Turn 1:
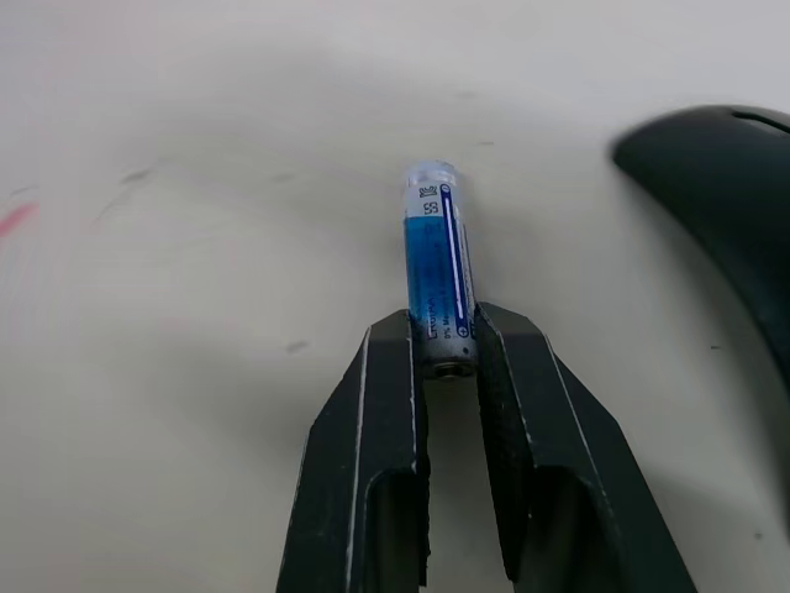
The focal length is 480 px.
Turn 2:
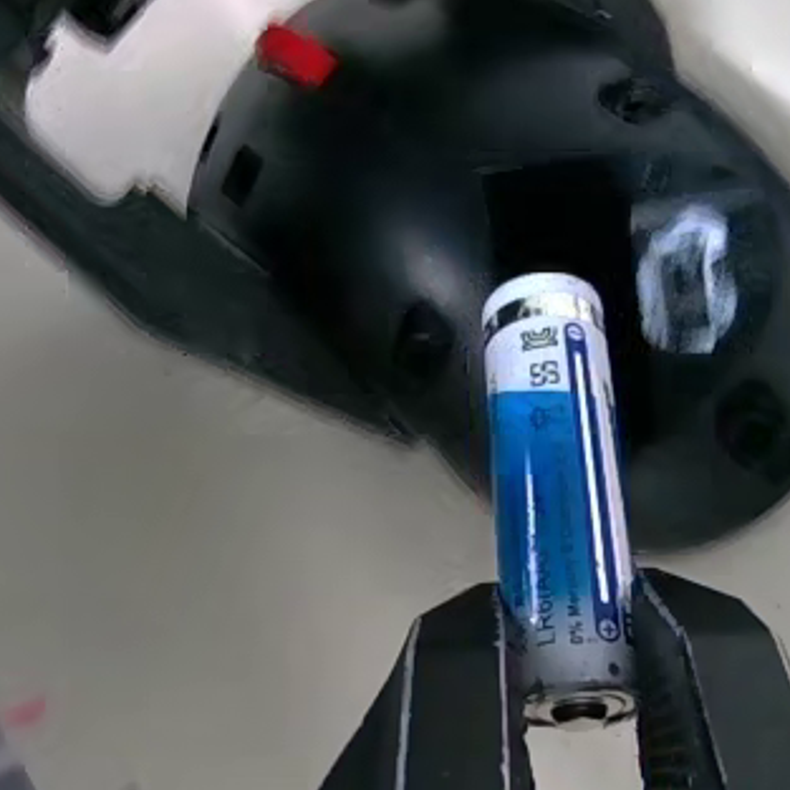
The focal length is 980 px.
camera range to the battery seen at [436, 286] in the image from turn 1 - 3.8 inches.
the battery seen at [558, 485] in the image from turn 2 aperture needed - 0.5 inches.
